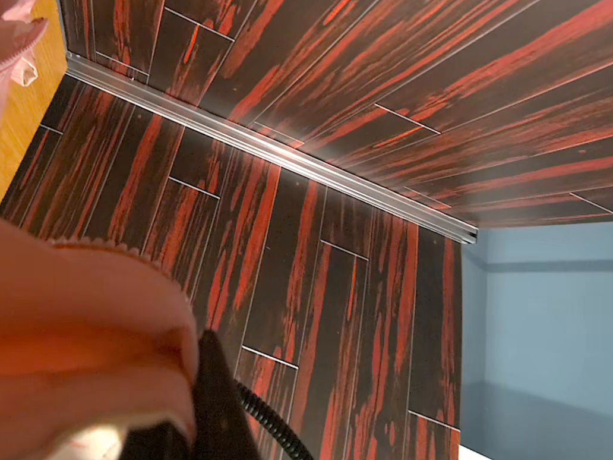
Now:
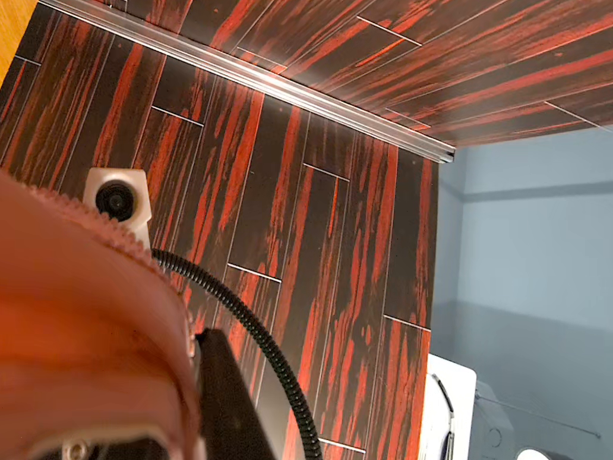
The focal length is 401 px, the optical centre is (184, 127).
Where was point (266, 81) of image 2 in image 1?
[283, 155]
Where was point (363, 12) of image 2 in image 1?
[381, 100]
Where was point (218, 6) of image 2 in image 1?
[238, 86]
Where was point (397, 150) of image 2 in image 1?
[417, 228]
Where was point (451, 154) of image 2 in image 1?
[473, 235]
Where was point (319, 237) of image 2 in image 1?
[338, 320]
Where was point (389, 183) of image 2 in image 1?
[410, 264]
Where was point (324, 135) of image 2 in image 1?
[341, 210]
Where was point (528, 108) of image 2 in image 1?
[553, 197]
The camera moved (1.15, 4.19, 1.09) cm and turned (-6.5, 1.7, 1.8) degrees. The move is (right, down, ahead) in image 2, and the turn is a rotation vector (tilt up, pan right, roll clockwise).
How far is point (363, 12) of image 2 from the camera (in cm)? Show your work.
Match in image 1: (381, 100)
Lens distortion: small, but non-square pixels can throw off triangulation
Estimated depth ≈ 56.5 cm
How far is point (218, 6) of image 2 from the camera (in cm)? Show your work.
Match in image 1: (238, 86)
Lens distortion: small, but non-square pixels can throw off triangulation
Estimated depth ≈ 66.6 cm
